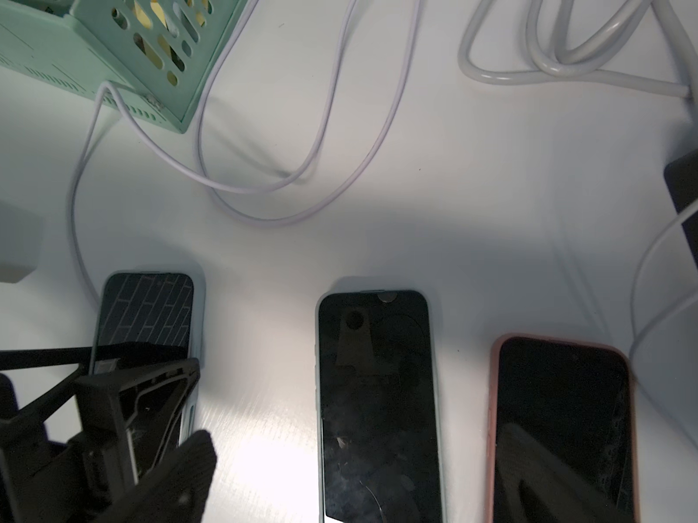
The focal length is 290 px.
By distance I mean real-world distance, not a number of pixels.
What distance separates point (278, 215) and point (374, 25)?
164 millimetres

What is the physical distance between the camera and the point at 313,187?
0.731ft

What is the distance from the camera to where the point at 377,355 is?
18.8 centimetres

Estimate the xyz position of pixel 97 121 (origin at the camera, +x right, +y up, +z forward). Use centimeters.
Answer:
(-21.8, 11.3, 25.5)

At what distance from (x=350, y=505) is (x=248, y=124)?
0.262 m

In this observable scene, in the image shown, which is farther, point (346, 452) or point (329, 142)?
point (329, 142)

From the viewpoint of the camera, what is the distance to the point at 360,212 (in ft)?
0.706

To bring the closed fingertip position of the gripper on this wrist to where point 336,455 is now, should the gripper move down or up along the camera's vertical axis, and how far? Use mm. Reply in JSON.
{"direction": "down", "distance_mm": 59}

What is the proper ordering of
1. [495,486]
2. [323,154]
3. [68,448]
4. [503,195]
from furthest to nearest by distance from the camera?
[323,154] > [503,195] > [495,486] > [68,448]

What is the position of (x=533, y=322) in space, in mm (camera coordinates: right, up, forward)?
(118, -37, 189)

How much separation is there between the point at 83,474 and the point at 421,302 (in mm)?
189

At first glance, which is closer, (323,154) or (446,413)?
(446,413)

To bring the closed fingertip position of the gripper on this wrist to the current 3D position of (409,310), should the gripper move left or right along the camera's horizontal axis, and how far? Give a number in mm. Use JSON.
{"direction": "right", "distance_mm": 40}

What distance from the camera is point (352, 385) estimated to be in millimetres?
186

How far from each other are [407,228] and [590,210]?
12.0 centimetres

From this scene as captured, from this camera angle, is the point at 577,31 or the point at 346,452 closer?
the point at 346,452

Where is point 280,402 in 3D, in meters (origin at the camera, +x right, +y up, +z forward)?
(-0.047, -0.090, 0.198)

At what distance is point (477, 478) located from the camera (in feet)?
0.579

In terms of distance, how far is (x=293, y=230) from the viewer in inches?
8.60

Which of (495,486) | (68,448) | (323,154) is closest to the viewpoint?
(68,448)

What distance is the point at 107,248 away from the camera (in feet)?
0.764

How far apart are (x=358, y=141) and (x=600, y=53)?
18.0 centimetres

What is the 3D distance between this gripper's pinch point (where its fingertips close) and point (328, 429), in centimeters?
10.1

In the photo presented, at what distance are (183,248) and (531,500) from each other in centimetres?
24.0

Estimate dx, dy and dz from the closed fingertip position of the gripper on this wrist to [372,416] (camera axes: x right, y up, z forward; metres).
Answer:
(0.015, -0.038, 0.088)

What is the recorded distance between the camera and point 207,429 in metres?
0.200

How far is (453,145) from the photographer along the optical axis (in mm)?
217
